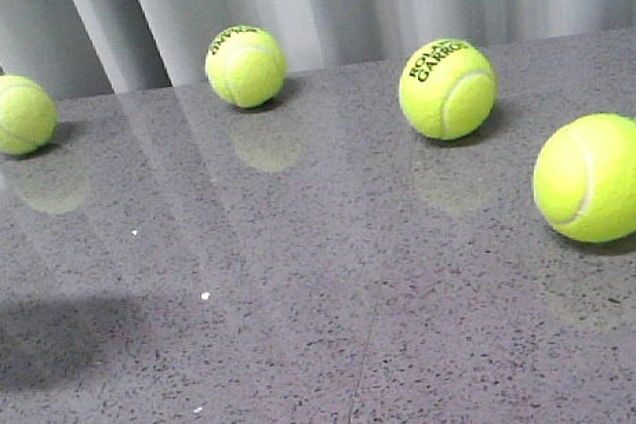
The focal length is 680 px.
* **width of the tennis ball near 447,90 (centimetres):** 6.4
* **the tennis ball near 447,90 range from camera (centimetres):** 45.2
